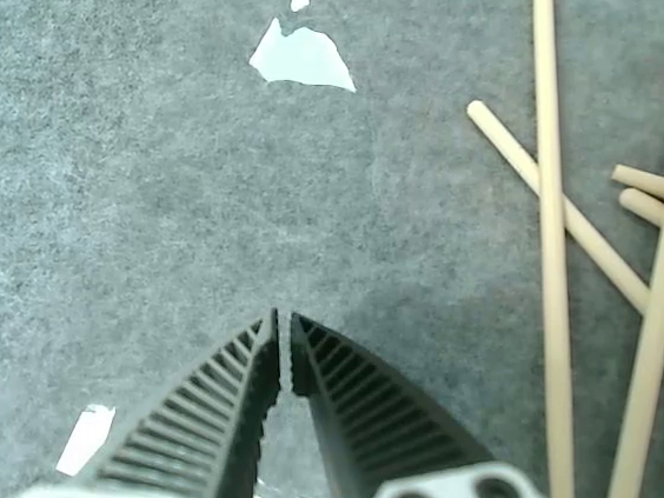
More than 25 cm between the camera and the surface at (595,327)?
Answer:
no
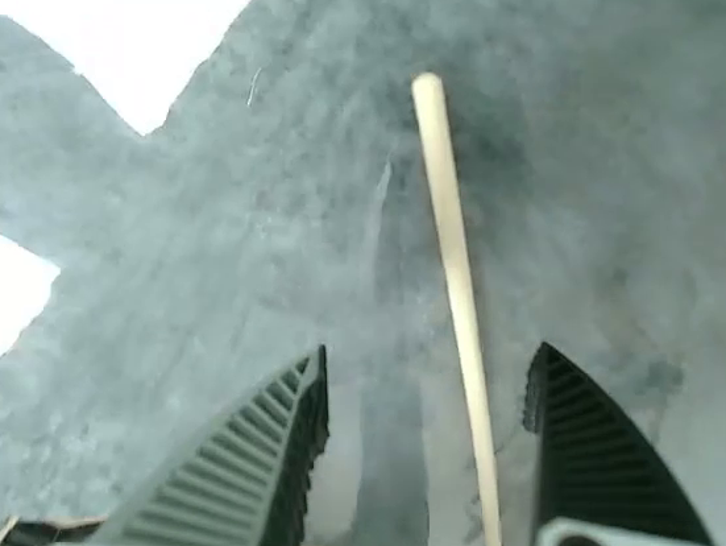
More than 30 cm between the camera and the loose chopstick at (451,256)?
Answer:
no
